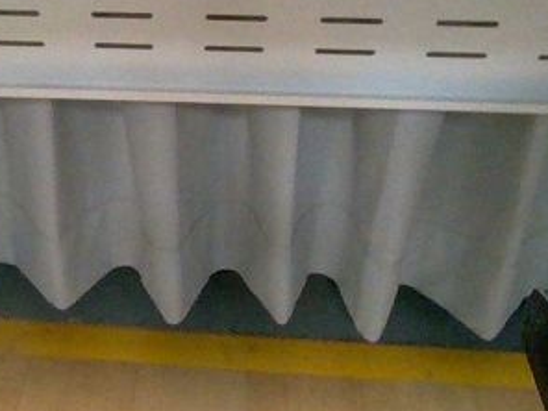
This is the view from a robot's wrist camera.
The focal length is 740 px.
nearer the camera, the spot at pixel 76,298 or the spot at pixel 245,30:
The spot at pixel 245,30.
farther from camera (the spot at pixel 398,230 vs the spot at pixel 467,60):
The spot at pixel 398,230.
direct distance the spot at pixel 245,30–the spot at pixel 76,298:
36.1 cm.
camera-to-spot at pixel 289,267 distance:
80.0 cm.
distant one of the spot at pixel 369,341, the spot at pixel 311,10:
The spot at pixel 369,341.
the spot at pixel 467,60 ↔ the spot at pixel 311,10 distance:
14.6 cm.
